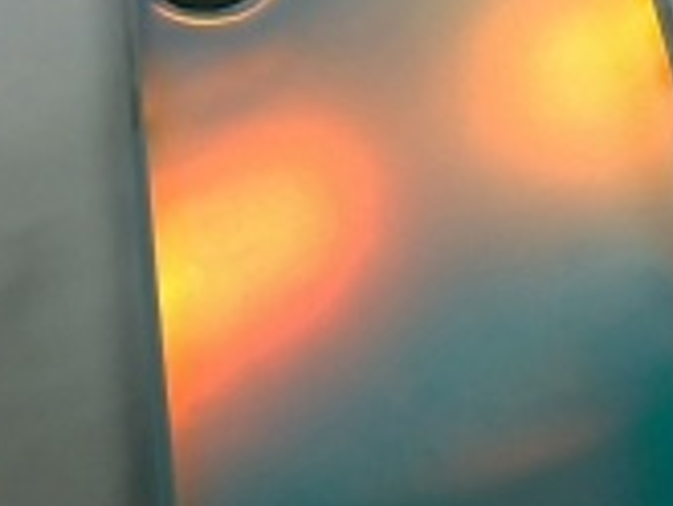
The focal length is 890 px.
Prompt: Quick one: depth of the point at <564, 430>? (in cm) A rough figure will do. Just the number.
Response: 11

Prompt: What's the distance from my viewpoint to the point at <218, 136>? (in cm) A rough figure will do. Just the number.
Response: 12

Prompt: Depth to the point at <630, 71>, please. (in cm) A rough figure will do. Just the number.
Response: 12

